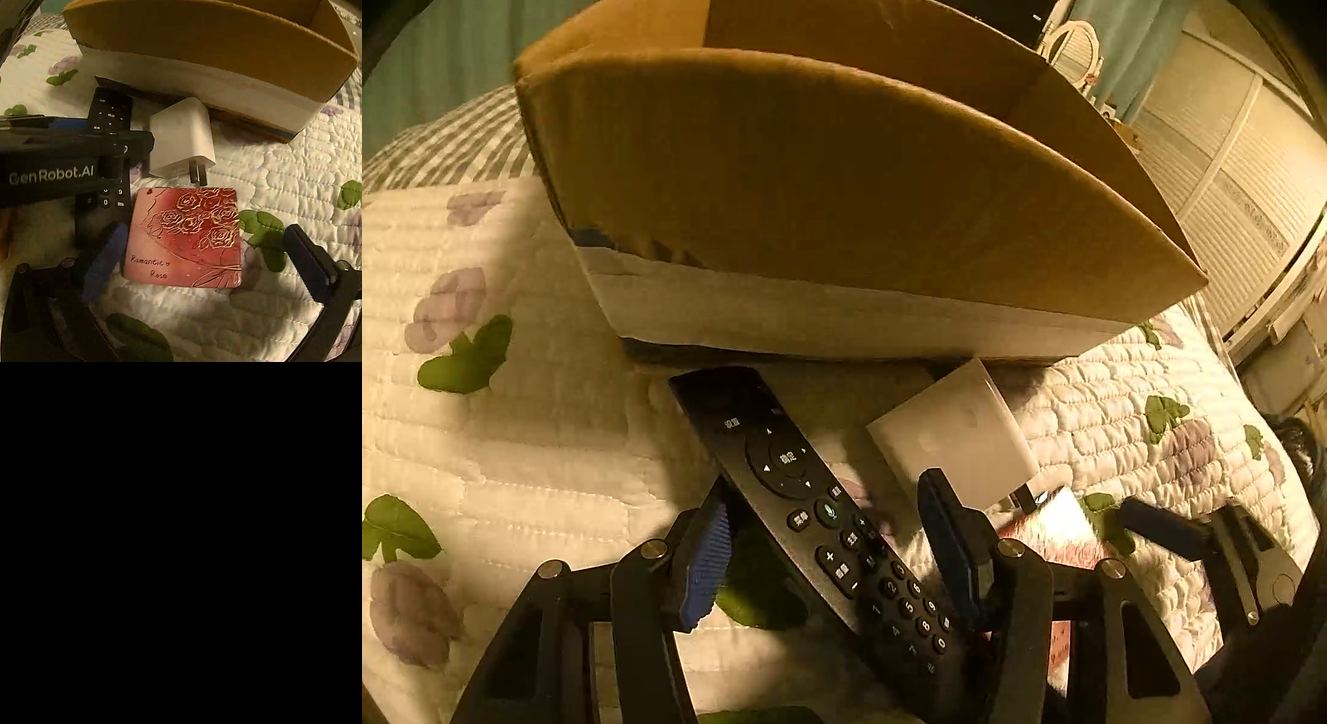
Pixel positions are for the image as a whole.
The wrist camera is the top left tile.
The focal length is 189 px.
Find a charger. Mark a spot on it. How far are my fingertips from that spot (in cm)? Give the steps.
Where the fingertips would meet: at (207, 221), depth: about 12.9 cm
Charger: at (181, 138), depth: about 12.0 cm
Forward = object depth - fingertip depth = 12.0 - 12.9 = -0.9 cm
Right of the fingertips: about -1.7 cm
Down from the fingertips: about -5.6 cm
Distance = sqrt(forward^2 + right^2 + down^2) = sqrt((-0.9)^2 + (-1.7)^2 + (-5.6)^2) = 5.9 cm
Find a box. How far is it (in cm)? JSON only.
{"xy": [213, 46], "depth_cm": 8.9}
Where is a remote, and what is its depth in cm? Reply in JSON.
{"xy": [108, 110], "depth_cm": 14.2}
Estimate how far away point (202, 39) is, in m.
0.086
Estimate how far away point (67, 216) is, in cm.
10.2
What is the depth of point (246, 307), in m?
0.088
